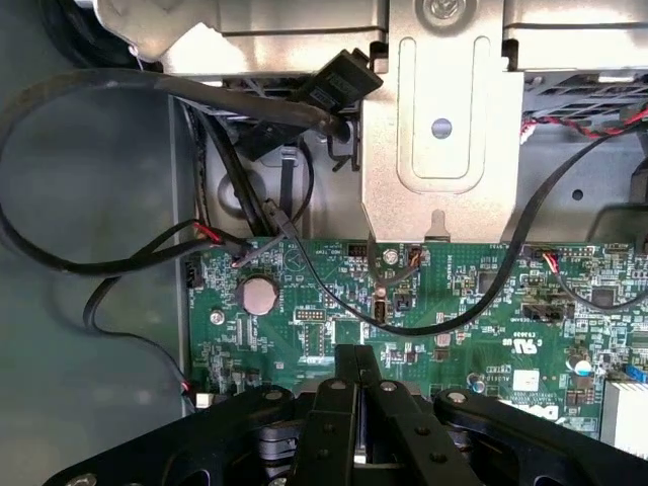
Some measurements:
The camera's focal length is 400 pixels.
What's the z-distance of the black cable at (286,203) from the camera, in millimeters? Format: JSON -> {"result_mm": 230}
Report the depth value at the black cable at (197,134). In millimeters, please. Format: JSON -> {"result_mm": 221}
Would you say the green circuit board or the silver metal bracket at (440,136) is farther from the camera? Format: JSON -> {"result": "green circuit board"}
